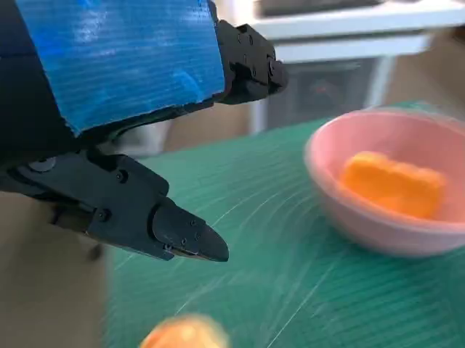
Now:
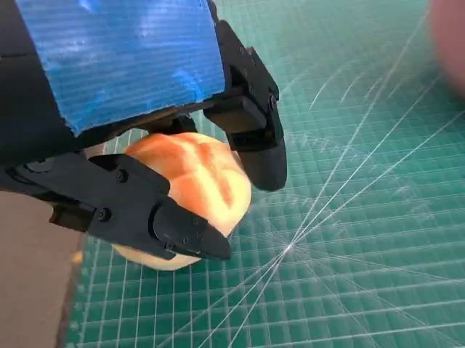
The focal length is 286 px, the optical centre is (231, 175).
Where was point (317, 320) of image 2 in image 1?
out of view
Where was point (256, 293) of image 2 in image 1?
out of view
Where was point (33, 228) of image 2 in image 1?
out of view
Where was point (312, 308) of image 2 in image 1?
out of view
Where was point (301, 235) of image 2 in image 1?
out of view
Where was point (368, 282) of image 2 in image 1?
out of view
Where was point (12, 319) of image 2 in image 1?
out of view
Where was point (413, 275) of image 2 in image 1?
out of view
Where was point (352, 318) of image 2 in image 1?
out of view
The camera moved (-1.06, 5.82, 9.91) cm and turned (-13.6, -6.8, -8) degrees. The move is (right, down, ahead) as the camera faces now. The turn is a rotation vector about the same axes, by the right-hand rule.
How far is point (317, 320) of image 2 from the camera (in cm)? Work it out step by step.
Same point in image 1: out of view, so can't triangulate
Depth by eye ≈ 15.5 cm
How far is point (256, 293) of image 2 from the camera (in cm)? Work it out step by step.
Same point in image 1: out of view, so can't triangulate
Depth by eye ≈ 16.6 cm
